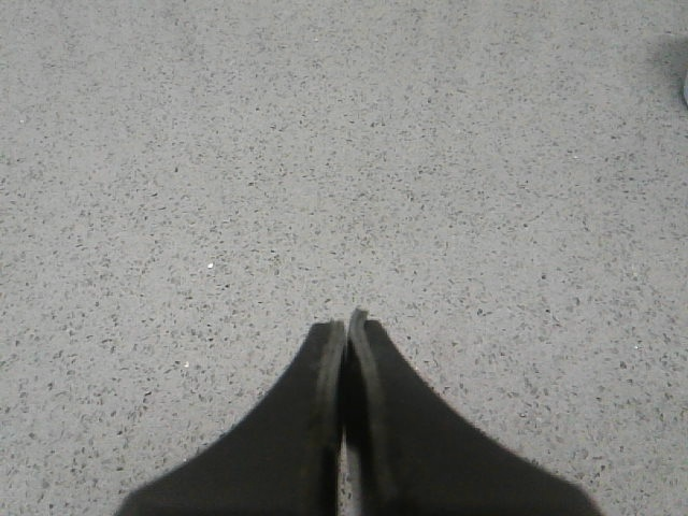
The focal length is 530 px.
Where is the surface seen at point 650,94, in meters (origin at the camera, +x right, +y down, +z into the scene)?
(0.203, -0.093, 0.353)

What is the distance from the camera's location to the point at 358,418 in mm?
93

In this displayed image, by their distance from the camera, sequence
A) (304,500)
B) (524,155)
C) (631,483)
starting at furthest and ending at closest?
(524,155)
(631,483)
(304,500)

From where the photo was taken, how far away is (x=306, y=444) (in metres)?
0.07

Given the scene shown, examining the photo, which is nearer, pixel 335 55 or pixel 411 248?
pixel 411 248

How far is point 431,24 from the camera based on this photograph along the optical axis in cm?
40.3

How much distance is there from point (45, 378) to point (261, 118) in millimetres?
195

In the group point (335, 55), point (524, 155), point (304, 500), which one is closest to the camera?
point (304, 500)

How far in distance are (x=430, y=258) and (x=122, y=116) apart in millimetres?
226

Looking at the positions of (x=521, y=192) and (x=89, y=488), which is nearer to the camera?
(x=89, y=488)

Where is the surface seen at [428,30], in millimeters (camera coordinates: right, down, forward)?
(63, -153, 398)

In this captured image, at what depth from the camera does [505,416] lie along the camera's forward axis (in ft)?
0.78

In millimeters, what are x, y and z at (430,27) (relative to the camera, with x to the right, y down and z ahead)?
(65, -156, 400)

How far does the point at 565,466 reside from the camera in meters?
0.23

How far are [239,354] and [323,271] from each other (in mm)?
61

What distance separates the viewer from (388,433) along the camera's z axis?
7.4 cm

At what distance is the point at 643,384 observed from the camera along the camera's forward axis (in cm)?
24.5

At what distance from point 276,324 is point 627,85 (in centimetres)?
28.3

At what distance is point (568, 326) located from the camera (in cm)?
26.2

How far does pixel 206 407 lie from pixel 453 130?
21.9 cm

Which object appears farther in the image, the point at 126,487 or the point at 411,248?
the point at 411,248

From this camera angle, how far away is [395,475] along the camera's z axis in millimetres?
64
